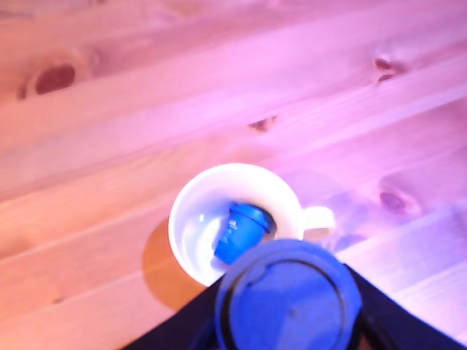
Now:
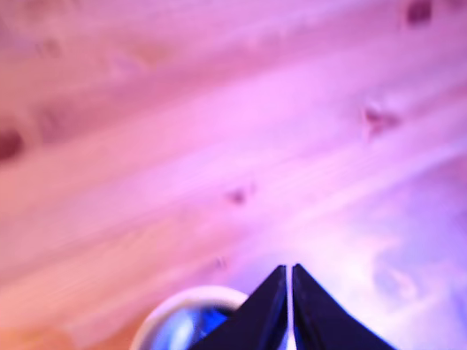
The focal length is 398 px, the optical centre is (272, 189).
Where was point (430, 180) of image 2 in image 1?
[433, 119]
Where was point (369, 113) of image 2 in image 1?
[378, 62]
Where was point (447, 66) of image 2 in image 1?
[450, 27]
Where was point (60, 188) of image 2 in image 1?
[106, 112]
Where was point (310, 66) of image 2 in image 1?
[326, 23]
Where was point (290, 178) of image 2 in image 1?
[307, 112]
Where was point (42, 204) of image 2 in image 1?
[90, 123]
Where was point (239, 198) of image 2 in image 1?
[261, 127]
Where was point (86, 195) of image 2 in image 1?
[128, 118]
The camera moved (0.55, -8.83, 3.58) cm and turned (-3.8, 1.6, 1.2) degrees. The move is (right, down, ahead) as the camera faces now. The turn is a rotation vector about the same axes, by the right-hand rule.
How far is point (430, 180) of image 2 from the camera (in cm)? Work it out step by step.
In image 1: (433, 119)
Lens distortion: small
Without the rotation = (433, 119) rotated by (3.8, -1.6, -1.2) degrees = (421, 89)
Parallax in y = 89 - 180 = -91 px
Pixels from centre = 89 - 189 = -100 px
Depth = (focal length × move down - pixels from centre × move ahead) / parallax = (398 × (-8.83) - (-100) × 3.58) / (-91) = (-3514.34 - (-358)) / (-91) = -3156.34 / (-91) = 34.7 cm
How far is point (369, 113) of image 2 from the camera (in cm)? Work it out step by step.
In image 1: (378, 62)
Lens distortion: small
Without the rotation = (378, 62) rotated by (3.8, -1.6, -1.2) degrees = (366, 31)
Parallax in y = 31 - 113 = -82 px
Pixels from centre = 31 - 189 = -158 px
Depth = (focal length × move down - pixels from centre × move ahead) / parallax = (398 × (-8.83) - (-158) × 3.58) / (-82) = (-3514.34 - (-565.64)) / (-82) = -2948.7 / (-82) = 36.0 cm
